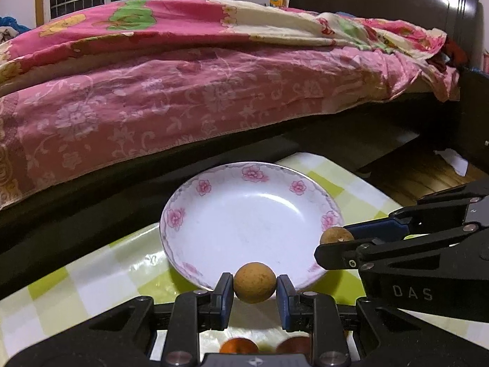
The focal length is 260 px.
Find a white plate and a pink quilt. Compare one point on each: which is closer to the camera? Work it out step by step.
White plate: pixel (236, 215), depth ≈ 29.6 cm
Pink quilt: pixel (99, 87), depth ≈ 20.8 cm
Comparison: 20.8 < 29.6
Closer: pink quilt
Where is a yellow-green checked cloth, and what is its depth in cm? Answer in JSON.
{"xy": [130, 267], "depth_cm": 24.2}
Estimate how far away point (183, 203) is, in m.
0.281
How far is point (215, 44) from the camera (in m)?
0.280
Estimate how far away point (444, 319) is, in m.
0.203
